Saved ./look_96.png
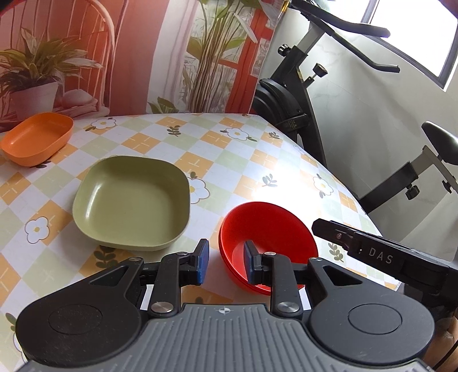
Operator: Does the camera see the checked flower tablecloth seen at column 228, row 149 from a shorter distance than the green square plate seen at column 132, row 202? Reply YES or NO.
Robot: NO.
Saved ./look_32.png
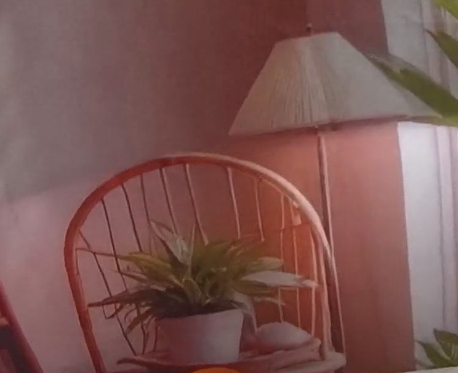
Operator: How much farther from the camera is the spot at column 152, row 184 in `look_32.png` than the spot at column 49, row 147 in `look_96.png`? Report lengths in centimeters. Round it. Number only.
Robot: 40
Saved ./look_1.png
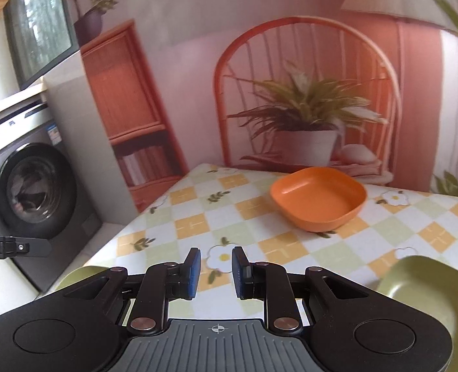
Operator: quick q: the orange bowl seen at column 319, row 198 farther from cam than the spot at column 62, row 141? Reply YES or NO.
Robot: NO.
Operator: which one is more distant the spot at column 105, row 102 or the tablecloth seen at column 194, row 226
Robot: spot at column 105, row 102
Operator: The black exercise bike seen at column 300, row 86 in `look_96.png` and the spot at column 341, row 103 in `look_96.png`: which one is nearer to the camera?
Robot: black exercise bike seen at column 300, row 86 in `look_96.png`
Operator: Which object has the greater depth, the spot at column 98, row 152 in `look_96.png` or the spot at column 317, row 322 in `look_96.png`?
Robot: spot at column 98, row 152 in `look_96.png`
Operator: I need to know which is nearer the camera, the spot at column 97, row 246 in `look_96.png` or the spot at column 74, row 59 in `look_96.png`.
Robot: spot at column 97, row 246 in `look_96.png`
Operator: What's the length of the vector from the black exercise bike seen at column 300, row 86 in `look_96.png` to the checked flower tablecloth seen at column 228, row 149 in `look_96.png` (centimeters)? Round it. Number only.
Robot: 50
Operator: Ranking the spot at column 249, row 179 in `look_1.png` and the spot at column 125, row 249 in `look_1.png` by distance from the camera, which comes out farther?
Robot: spot at column 249, row 179 in `look_1.png`
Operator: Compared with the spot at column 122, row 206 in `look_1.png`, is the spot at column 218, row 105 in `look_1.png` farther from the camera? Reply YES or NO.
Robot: NO.
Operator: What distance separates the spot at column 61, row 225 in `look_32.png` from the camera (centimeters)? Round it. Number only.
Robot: 68
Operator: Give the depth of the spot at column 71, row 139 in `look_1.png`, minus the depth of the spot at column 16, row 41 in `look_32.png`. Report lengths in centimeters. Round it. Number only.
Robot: 49
